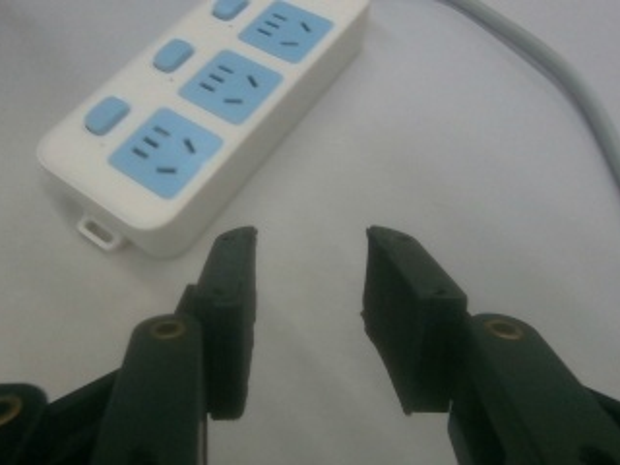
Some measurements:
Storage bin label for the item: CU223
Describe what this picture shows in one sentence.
An open dark two-fingered gripper is over a pale surface, with a white power strip with blue outlets and switches at the upper left and a grey cable at the upper right.
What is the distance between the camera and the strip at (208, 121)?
Estimated at 169 mm.
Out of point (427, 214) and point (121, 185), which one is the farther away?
Point (427, 214), I'd say.
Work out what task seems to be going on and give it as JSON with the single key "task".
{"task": "possibly reaching toward a power strip with the gripper open"}
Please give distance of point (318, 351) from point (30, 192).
Around 147 mm.
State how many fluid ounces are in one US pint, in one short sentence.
One US pint is 16 US fluid ounces.
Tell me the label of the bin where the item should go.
Bin CU223
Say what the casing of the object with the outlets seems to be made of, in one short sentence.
The casing seems to be made of hard plastic.
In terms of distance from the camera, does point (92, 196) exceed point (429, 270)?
Yes.
